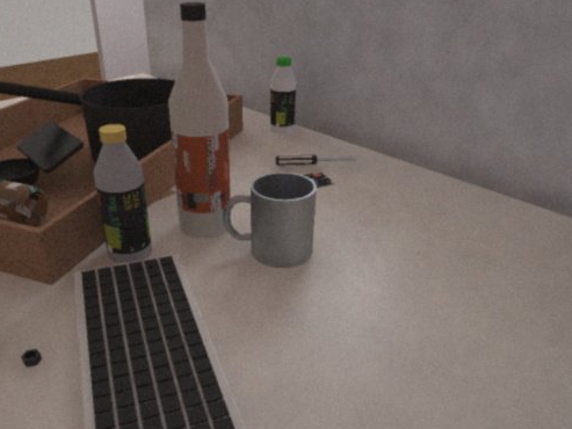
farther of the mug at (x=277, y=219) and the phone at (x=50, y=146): phone
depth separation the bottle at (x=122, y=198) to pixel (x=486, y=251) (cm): 9.8
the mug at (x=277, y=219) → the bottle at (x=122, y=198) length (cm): 19.1
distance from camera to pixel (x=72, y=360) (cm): 51.7
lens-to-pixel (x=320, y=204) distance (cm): 83.1
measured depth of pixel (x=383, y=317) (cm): 59.4
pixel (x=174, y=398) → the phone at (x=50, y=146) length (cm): 55.7
